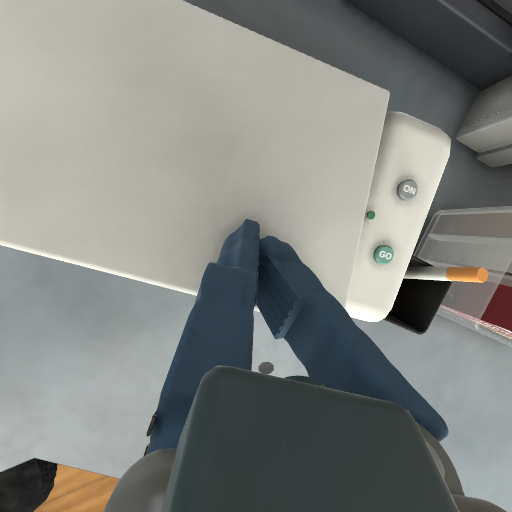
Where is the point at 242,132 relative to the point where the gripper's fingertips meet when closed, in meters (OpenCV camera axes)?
(-0.008, -0.080, 0.016)

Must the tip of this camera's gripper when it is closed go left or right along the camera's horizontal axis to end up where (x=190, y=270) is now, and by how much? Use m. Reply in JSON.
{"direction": "left", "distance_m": 0.040}

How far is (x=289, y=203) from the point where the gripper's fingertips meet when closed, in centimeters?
4.3

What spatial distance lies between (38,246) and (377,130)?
9.66 inches

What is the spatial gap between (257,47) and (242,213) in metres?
0.126

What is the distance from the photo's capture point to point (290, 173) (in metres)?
0.171

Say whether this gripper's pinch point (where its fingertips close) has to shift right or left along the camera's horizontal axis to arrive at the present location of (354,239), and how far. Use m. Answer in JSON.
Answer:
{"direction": "right", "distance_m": 0.074}

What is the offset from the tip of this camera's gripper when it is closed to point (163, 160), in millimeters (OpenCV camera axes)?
(-59, -55, 5)

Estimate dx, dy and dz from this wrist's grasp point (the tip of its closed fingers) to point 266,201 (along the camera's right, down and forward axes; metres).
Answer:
(0.009, -0.031, 0.015)

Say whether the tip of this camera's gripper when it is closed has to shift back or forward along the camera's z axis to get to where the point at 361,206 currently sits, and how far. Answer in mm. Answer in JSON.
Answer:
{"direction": "forward", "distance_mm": 28}

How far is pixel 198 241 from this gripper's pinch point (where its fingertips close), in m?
0.036

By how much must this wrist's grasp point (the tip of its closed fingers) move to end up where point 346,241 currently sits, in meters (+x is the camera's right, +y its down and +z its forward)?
(0.067, -0.004, 0.023)

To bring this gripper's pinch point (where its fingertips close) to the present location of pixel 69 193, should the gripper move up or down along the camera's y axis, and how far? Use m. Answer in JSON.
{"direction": "up", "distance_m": 0.031}

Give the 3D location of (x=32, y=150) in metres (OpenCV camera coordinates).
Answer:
(-0.133, -0.063, 0.142)

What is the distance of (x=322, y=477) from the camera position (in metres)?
0.024

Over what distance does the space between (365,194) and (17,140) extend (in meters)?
0.228

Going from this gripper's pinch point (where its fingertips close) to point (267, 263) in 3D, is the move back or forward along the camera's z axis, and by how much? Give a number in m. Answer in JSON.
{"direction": "back", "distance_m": 0.034}

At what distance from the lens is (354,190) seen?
0.179 metres

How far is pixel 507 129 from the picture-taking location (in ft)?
1.004

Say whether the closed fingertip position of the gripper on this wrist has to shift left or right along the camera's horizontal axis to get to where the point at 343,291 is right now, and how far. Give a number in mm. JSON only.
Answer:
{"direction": "right", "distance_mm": 64}
